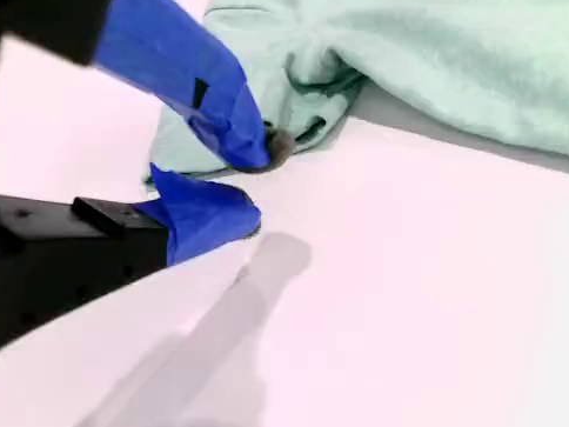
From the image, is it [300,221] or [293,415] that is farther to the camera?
[300,221]

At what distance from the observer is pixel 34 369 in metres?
0.153

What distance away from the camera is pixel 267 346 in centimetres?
12.1

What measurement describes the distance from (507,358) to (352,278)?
42 millimetres

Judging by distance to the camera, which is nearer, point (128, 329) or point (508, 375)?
point (508, 375)

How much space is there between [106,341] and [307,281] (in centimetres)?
7.1

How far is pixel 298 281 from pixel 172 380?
0.045 meters

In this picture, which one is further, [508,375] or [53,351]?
[53,351]

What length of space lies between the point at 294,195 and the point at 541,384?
0.089 metres

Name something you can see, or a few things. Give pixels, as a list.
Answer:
- tshirt [459, 38]

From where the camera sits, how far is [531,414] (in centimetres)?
8.6

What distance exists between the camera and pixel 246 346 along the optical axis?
0.124m

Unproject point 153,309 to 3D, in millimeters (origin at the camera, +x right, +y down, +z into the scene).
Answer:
(-43, 31, 147)

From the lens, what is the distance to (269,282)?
0.441 ft

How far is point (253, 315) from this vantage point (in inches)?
5.09

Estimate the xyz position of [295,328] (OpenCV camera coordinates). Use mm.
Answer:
(3, 30, 121)

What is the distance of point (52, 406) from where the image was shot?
13.9 centimetres

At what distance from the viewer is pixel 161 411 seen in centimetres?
12.1
